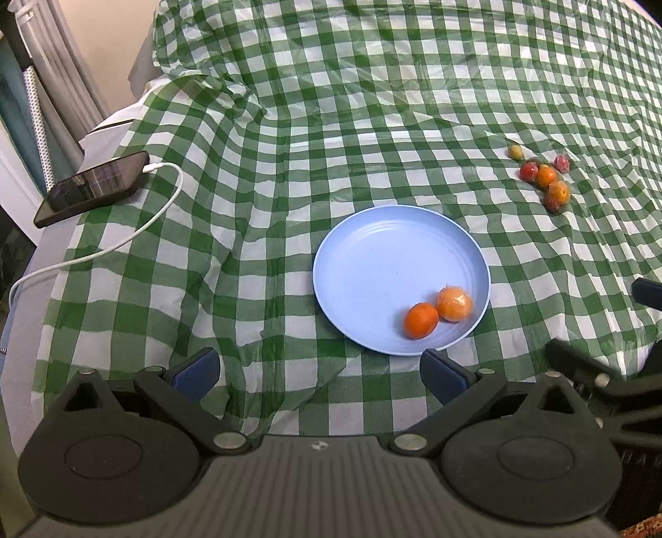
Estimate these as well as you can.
estimated 3D distance, point <529, 347> to point <361, 151>: 396 mm
estimated 3D distance, point <432, 407> to point <289, 99>: 573 mm
estimated 3D distance, point <404, 44> to point <354, 63>: 115 mm
point <529, 347> depth (from camera): 264 mm
